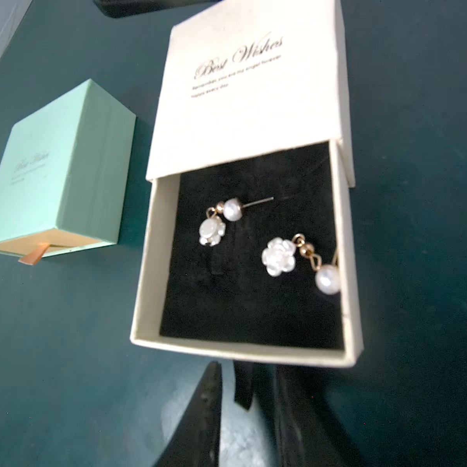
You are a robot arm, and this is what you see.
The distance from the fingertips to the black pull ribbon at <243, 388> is 1.4 centimetres.
